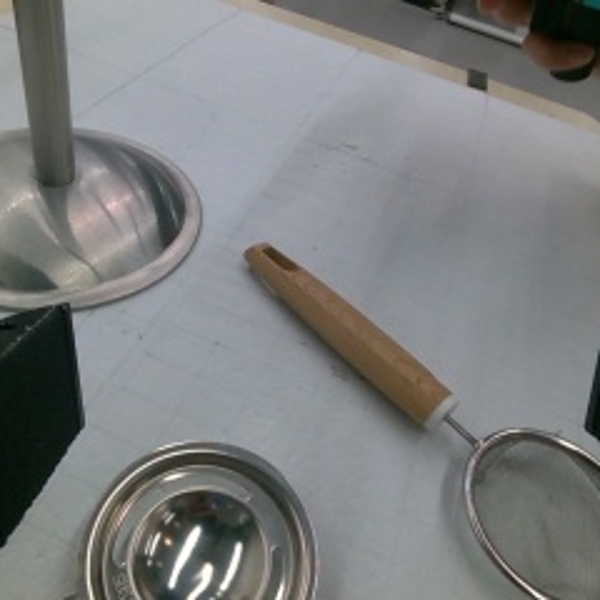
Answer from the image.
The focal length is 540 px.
the wooden handle real width - 2 cm.
the wooden handle distance to camera - 24 cm.
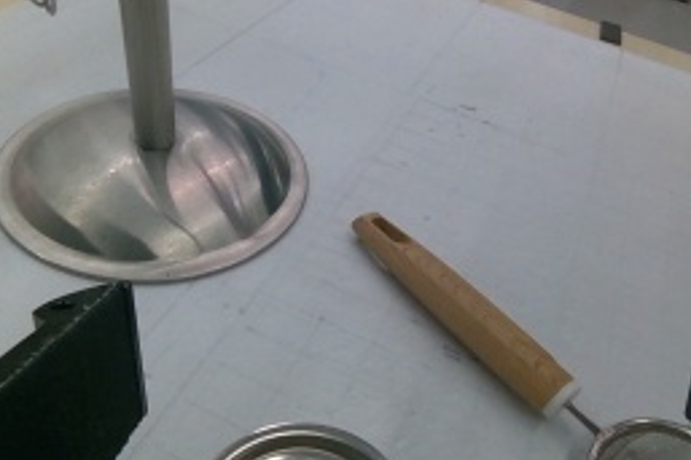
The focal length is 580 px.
the wooden handle at (x=469, y=316) distance to camera - 24 cm.
